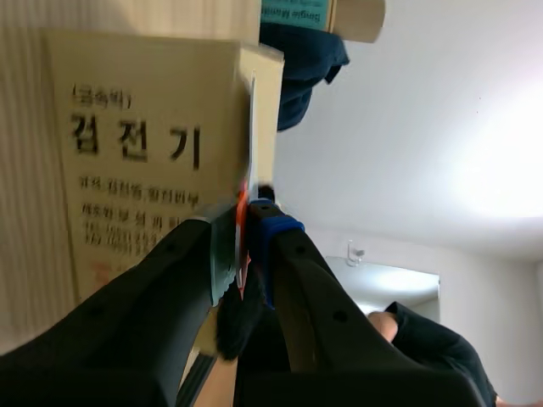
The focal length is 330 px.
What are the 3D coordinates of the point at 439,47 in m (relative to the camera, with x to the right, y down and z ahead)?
(0.578, -0.548, 1.162)

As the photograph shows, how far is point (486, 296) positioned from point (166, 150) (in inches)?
114.54

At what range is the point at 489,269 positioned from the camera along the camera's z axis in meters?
2.520

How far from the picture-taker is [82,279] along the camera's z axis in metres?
0.207

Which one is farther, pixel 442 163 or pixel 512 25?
pixel 442 163

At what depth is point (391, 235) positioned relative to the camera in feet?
8.728

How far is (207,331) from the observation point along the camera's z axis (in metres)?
0.186

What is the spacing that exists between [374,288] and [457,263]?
68.6cm

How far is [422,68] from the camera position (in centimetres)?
125.3

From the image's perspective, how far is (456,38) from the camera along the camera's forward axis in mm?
1122

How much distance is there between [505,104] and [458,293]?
1.673m

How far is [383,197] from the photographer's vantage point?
7.136ft

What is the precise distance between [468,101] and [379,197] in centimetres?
92.4

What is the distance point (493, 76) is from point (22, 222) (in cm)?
148.3

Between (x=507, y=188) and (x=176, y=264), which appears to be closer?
(x=176, y=264)

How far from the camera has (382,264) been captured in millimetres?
2667

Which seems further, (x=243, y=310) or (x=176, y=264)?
(x=243, y=310)

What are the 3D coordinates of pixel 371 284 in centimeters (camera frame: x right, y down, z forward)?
(80.1, 70.4, 281.2)

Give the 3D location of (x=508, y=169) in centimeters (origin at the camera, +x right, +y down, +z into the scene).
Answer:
(116.7, -16.4, 165.1)

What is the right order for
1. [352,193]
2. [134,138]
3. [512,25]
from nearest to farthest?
[134,138], [512,25], [352,193]

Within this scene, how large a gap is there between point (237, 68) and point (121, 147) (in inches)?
2.95

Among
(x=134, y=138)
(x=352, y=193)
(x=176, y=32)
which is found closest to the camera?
(x=134, y=138)

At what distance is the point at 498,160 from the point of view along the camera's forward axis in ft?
5.286
